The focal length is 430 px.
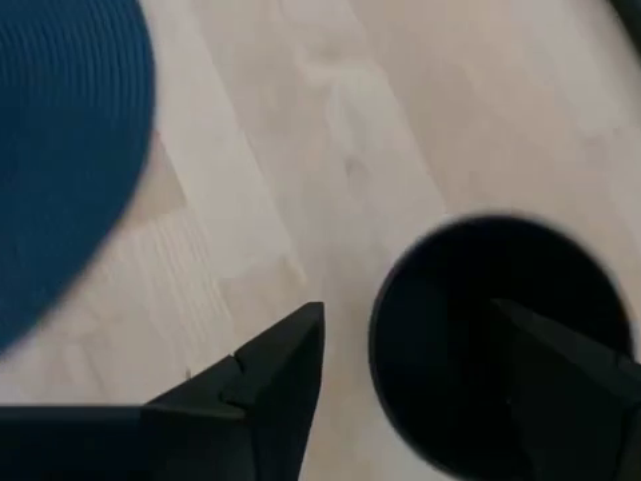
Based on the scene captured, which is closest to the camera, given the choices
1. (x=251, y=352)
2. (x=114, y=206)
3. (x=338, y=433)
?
(x=251, y=352)

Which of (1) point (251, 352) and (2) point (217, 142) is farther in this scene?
(2) point (217, 142)

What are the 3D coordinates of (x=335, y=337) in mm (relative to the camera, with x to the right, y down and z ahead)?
(9, 55, 244)

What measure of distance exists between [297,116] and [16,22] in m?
0.182

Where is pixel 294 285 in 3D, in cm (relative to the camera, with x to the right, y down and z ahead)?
(-1.4, 2.6, 25.0)

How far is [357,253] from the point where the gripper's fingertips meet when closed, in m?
0.144

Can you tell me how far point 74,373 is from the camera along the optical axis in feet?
0.814

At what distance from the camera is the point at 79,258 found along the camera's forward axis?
0.841 feet

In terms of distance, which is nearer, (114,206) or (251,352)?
(251,352)

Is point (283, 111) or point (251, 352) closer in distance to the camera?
point (251, 352)

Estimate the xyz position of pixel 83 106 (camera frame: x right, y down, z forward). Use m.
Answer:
(-0.141, -0.080, 0.272)

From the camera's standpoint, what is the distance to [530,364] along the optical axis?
3.15 inches

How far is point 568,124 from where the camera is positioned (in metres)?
0.258

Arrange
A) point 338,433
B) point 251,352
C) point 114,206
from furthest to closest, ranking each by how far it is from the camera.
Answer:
point 114,206
point 338,433
point 251,352

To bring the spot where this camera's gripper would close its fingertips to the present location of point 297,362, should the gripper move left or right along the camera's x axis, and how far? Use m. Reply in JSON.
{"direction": "left", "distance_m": 0.026}

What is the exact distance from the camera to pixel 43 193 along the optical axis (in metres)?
0.264

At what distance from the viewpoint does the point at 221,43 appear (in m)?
0.277

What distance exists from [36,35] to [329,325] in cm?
25.1

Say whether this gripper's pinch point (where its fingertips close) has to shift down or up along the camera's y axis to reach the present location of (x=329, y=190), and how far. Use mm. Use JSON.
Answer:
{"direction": "up", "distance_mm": 49}

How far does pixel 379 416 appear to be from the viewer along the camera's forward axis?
0.772 ft

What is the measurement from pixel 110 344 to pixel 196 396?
215 millimetres

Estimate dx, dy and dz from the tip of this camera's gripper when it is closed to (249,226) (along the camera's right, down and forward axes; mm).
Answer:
(-63, -27, 149)

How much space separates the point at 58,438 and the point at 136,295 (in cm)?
23.1

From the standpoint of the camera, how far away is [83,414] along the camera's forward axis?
3.7 cm

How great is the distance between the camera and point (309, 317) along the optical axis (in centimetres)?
9.5

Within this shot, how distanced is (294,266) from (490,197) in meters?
0.125

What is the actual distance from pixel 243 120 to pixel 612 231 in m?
0.235
